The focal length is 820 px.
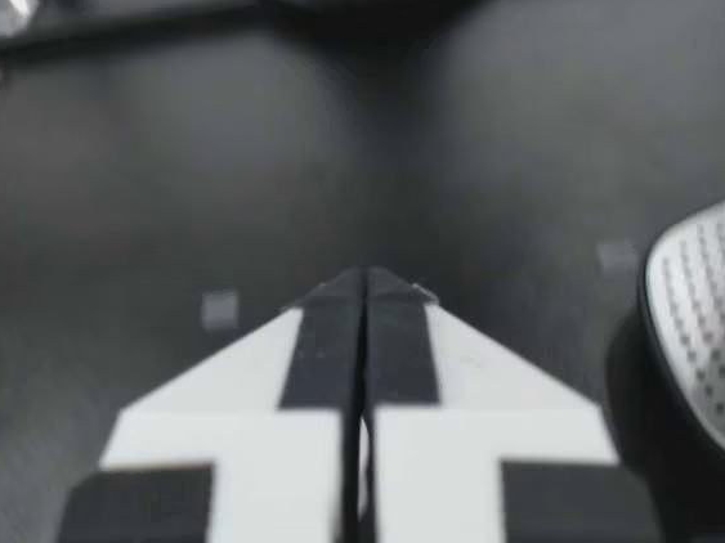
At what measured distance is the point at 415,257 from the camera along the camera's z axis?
1.479 feet

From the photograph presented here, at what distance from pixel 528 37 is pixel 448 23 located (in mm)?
65

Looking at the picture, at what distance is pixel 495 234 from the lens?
45.6 cm

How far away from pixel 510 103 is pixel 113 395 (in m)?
0.309

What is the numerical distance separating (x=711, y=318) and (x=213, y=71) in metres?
0.416

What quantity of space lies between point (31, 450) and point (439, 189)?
0.265m

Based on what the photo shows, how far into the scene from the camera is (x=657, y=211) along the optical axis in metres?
0.450

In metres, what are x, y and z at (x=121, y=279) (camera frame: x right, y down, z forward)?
(-0.138, 0.005, 0.471)

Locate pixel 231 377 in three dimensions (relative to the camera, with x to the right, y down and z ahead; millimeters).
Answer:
(-13, 10, 80)

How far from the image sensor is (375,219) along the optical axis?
0.478 meters

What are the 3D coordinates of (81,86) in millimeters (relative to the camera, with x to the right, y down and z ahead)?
(-217, -143, 636)

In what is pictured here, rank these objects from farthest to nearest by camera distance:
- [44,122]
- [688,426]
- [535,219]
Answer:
[44,122]
[535,219]
[688,426]

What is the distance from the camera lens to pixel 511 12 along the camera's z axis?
0.626 m

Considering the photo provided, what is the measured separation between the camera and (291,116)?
22.28 inches

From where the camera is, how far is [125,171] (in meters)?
0.546

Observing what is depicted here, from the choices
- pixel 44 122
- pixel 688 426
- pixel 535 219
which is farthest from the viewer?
pixel 44 122

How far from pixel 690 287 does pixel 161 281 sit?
279 mm

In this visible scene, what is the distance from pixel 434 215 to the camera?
47.4 centimetres

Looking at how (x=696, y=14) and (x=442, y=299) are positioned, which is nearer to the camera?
(x=442, y=299)

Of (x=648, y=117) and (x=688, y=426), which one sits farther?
(x=648, y=117)

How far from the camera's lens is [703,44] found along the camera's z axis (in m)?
0.558

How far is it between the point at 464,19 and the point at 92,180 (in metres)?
0.299
